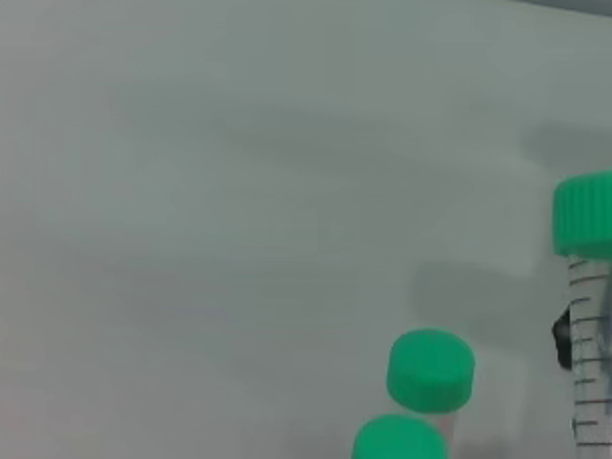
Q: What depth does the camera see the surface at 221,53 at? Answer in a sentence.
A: The distance from the camera to the surface at 221,53 is 69.6 centimetres.
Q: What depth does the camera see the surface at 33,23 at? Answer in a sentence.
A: The distance from the camera to the surface at 33,23 is 70.2 centimetres.
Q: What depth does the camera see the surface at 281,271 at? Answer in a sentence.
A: The distance from the camera to the surface at 281,271 is 52.1 centimetres.
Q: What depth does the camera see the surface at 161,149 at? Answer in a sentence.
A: The distance from the camera to the surface at 161,149 is 59.7 centimetres.
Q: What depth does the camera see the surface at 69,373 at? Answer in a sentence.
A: The distance from the camera to the surface at 69,373 is 45.3 centimetres.
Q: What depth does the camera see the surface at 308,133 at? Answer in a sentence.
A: The distance from the camera to the surface at 308,133 is 62.6 centimetres.
